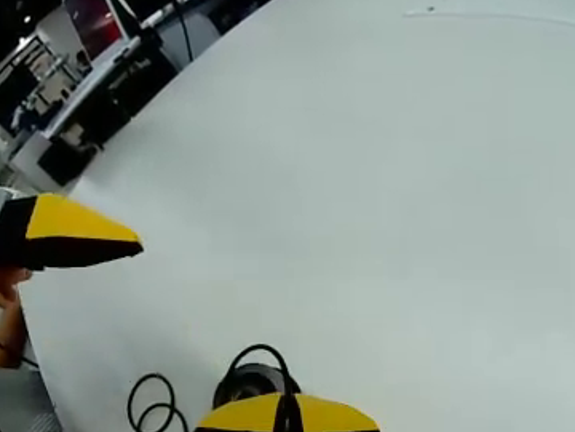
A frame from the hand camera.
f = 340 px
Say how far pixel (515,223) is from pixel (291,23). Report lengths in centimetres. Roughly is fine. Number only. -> 52
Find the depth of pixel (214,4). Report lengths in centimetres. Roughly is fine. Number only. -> 169
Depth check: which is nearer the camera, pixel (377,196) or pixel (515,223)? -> pixel (515,223)
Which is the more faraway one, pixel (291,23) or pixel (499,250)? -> pixel (291,23)
